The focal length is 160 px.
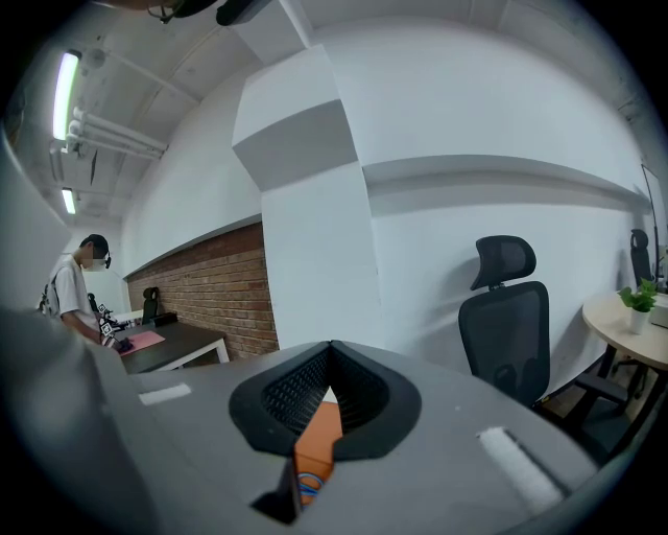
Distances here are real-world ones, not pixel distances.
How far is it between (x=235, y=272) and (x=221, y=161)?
0.70 m

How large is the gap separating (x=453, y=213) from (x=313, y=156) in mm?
594

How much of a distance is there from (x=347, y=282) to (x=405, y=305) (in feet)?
1.03

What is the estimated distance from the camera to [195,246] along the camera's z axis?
1022 millimetres

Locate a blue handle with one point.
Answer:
(308,485)

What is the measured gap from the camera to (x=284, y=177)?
0.53m

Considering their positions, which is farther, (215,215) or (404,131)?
(215,215)

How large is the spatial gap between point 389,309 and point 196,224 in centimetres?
123.0

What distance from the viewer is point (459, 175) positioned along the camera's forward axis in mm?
524

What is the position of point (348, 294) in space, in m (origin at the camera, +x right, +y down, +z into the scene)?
(0.048, 0.096, 0.503)

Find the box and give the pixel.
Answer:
[316, 433]

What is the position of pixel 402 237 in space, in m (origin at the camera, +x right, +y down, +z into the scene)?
(0.286, -0.110, 0.618)

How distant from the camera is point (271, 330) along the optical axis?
83.9 cm

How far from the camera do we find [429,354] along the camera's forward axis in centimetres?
60.2

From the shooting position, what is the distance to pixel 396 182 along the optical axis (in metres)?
0.61

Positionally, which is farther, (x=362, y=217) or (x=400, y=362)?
(x=362, y=217)

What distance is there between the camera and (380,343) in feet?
1.56

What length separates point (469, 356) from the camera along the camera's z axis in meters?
0.35

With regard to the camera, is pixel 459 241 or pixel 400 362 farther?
pixel 459 241
